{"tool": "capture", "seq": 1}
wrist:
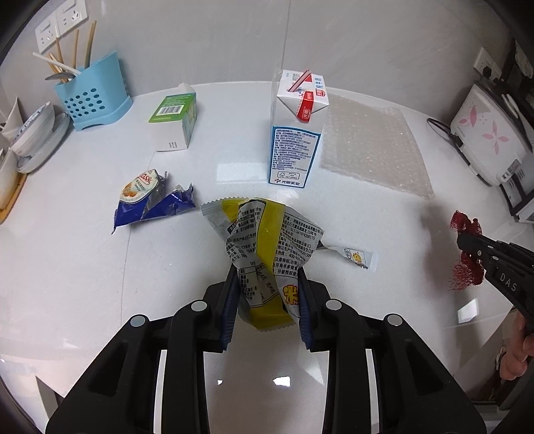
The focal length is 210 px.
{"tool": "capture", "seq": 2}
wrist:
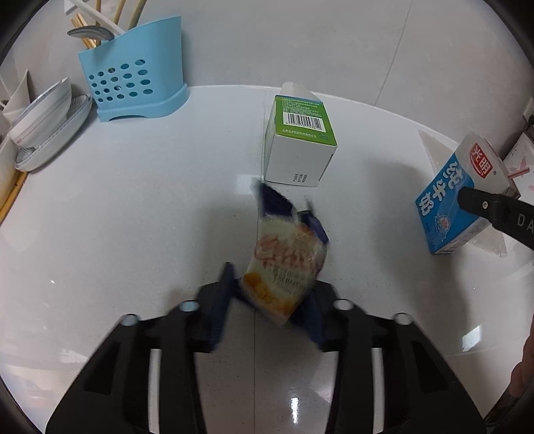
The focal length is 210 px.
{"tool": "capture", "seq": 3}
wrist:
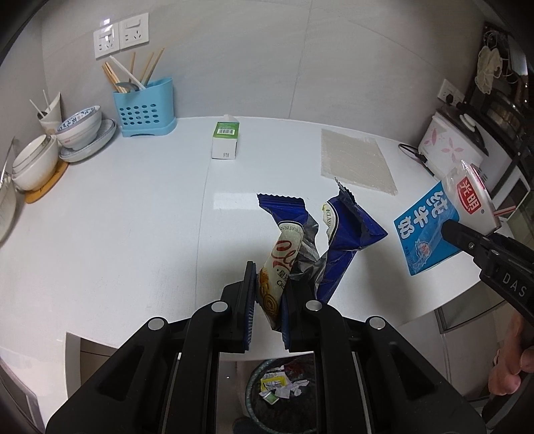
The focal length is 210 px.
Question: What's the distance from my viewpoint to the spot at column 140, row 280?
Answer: I'd say 0.221 metres.

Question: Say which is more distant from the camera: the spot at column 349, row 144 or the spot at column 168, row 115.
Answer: The farther one is the spot at column 349, row 144.

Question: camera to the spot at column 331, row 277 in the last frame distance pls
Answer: That's 0.099 metres.

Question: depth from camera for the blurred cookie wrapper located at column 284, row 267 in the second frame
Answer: Looks like 0.090 metres.

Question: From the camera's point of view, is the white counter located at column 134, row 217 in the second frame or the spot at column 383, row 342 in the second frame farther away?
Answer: The white counter located at column 134, row 217 in the second frame.

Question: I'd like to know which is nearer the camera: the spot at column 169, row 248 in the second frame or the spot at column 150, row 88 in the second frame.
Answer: the spot at column 169, row 248 in the second frame

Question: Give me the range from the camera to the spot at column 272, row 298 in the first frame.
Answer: 0.109 metres, roughly.

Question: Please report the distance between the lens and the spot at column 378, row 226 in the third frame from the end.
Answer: 0.206 metres.

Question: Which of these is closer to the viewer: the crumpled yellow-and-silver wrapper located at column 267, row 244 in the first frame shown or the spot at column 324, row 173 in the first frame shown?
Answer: That would be the crumpled yellow-and-silver wrapper located at column 267, row 244 in the first frame shown.

